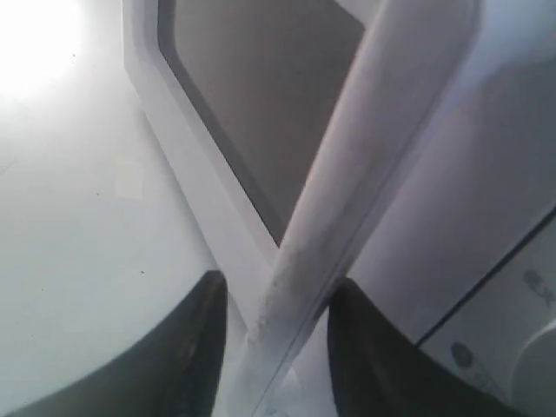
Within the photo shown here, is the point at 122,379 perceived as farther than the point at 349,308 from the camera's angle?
No

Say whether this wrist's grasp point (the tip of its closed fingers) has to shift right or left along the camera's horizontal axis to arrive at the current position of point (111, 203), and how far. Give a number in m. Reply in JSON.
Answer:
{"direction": "left", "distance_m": 0.114}

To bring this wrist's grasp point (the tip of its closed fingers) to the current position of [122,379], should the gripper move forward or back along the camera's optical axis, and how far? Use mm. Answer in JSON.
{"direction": "back", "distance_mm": 55}

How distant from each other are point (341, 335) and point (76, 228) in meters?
0.243

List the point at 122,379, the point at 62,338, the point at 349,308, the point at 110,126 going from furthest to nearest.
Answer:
the point at 110,126
the point at 62,338
the point at 349,308
the point at 122,379

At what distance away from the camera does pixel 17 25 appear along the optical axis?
1.416 ft

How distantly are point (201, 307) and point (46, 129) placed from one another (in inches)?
11.99

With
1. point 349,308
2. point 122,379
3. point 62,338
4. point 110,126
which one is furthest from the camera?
point 110,126

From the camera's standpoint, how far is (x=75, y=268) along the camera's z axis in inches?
10.27

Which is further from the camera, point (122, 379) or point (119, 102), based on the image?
point (119, 102)

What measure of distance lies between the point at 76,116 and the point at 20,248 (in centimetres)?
13.2

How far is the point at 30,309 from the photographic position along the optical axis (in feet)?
0.786

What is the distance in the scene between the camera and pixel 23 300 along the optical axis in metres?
0.242

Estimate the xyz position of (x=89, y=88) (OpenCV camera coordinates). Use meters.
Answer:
(-0.167, -0.092, 0.383)

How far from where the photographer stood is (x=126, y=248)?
0.904 ft

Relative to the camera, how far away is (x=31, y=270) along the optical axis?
0.836 ft

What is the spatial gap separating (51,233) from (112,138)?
3.85 inches

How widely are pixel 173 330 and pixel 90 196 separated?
0.244 m

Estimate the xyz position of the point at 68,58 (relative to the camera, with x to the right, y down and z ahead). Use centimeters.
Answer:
(-19.7, -12.5, 40.7)

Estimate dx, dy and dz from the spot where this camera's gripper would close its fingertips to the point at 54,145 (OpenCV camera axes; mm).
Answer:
(-168, -67, 207)

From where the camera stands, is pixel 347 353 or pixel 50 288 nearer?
pixel 347 353

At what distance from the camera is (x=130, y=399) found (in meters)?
0.061

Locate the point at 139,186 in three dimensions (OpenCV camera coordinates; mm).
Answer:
(-100, -4, 313)

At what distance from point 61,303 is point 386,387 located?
22.6 cm

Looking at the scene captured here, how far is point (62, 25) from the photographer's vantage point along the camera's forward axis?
0.447 meters

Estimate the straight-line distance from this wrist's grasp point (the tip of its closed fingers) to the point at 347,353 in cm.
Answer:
4.4

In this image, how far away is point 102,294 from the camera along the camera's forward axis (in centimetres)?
25.2
